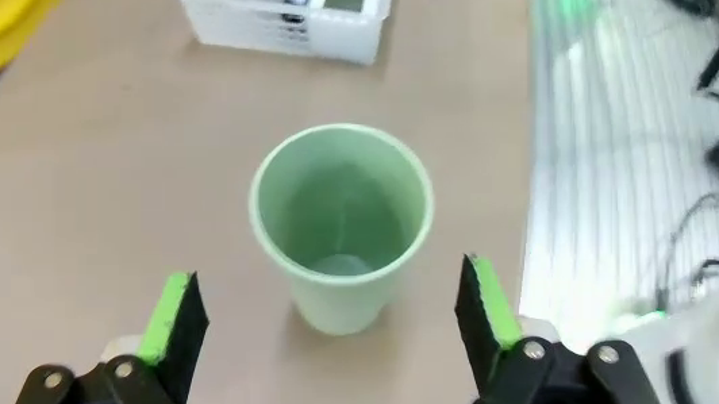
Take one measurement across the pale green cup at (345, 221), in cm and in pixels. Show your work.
Physical size ≈ 8.7 cm
Edge pixels: (274, 263), (427, 174)
Size in pixels = √((427 - 274)² + (263 - 174)²) = 177 px
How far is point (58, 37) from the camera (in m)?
0.569
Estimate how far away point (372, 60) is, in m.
0.495
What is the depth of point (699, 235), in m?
0.474
